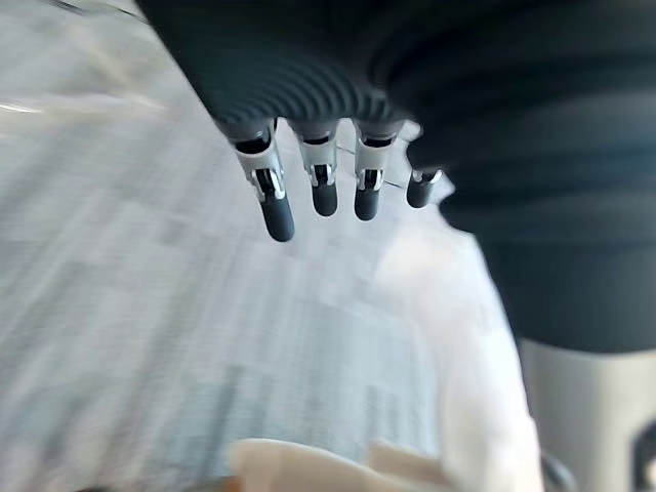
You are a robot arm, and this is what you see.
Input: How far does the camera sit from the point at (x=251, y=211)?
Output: about 30.0 inches
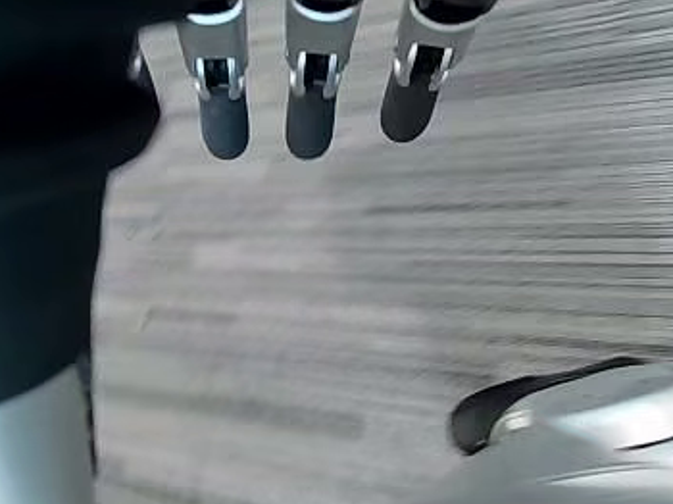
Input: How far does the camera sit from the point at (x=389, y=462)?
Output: about 21.8 inches
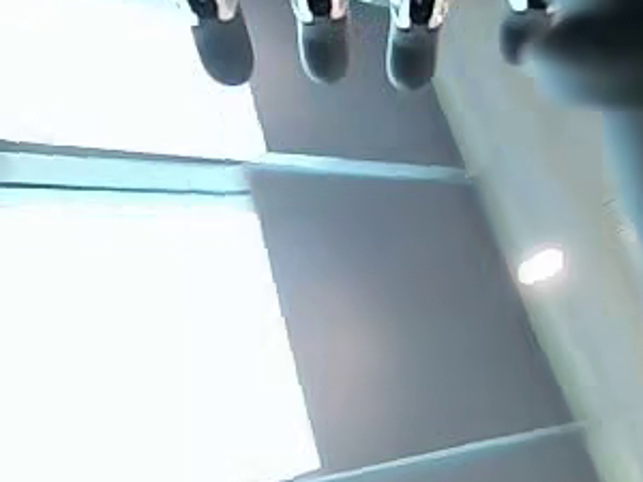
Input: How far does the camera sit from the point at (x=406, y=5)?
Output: about 6.3 inches
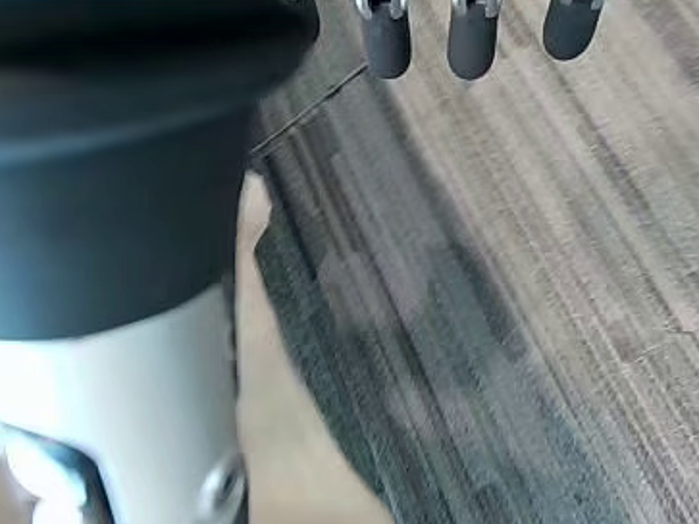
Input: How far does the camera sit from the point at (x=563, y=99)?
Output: about 23.8 inches
